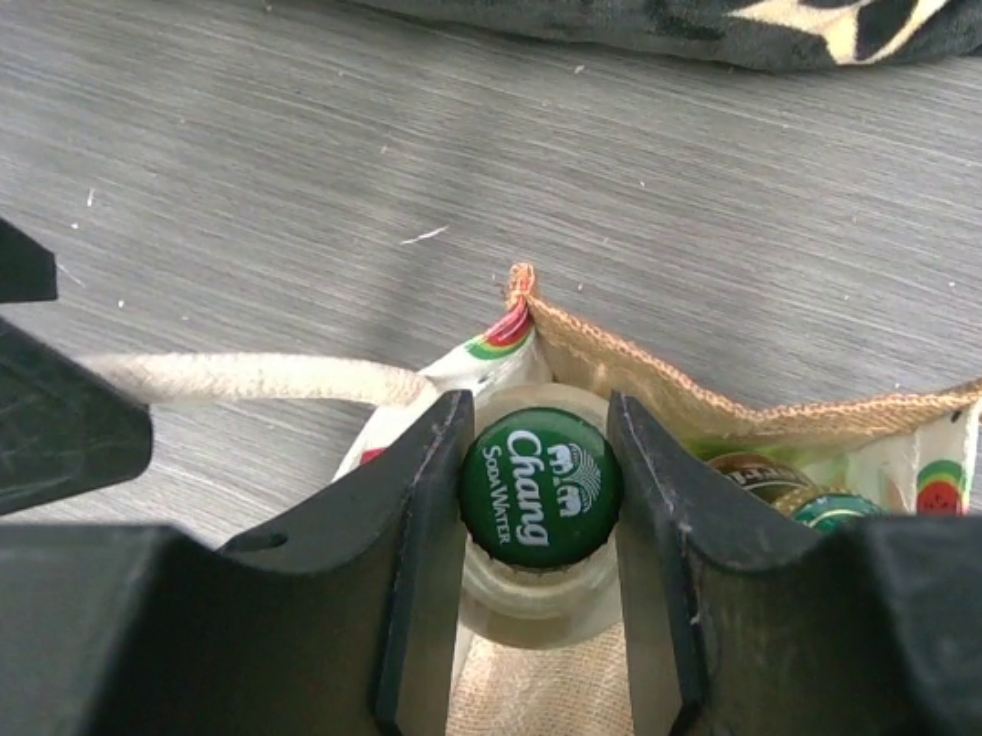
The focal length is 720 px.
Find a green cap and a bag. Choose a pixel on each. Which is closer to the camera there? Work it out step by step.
Green cap: pixel (543, 475), depth ≈ 11.6 cm
Bag: pixel (898, 452), depth ≈ 19.3 cm
Compare the depths: 11.6 < 19.3
Closer to the camera: green cap
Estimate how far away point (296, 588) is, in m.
0.049
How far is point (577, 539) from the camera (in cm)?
11.5
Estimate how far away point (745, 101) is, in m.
0.371
